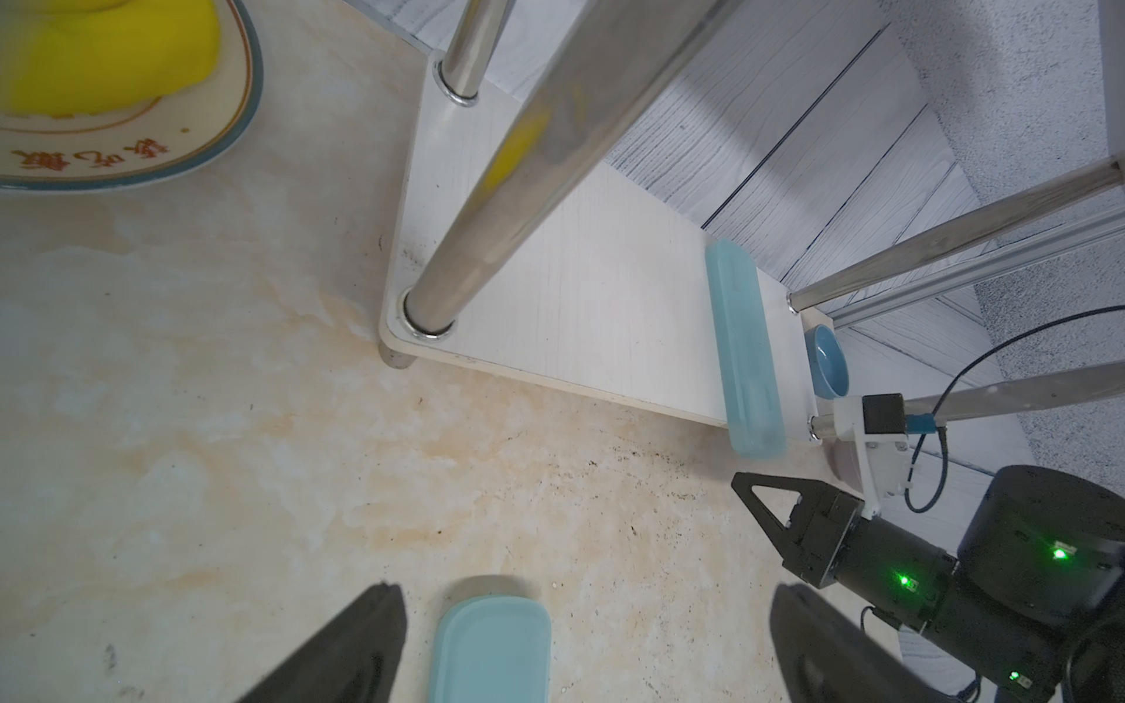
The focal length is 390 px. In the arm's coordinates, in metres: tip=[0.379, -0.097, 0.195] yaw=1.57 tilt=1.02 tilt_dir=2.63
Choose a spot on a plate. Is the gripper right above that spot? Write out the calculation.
Plate: at (138, 144)
Going straight down, the gripper lands at: (384, 560)
Gap right in the image: about -0.146 m
Gap up in the image: about 0.183 m
Image right, in the arm's axes = (cos(yaw), sin(yaw)) = (cos(1.57), sin(1.57)) = (0.001, 1.000)
Image up, in the arm's axes = (-sin(yaw), cos(yaw)) = (-1.000, 0.001)
Move = gap right * image right + gap up * image up = -0.146 * (0.001, 1.000) + 0.183 * (-1.000, 0.001) = (-0.183, -0.146) m
Goal = tip + move = (0.379, -0.097) + (-0.183, -0.146) = (0.196, -0.243) m
Distance to move = sqrt((-0.183)^2 + (-0.146)^2) = 0.234 m
Lined up (within 0.02 m)? 0.234 >= 0.02, so no
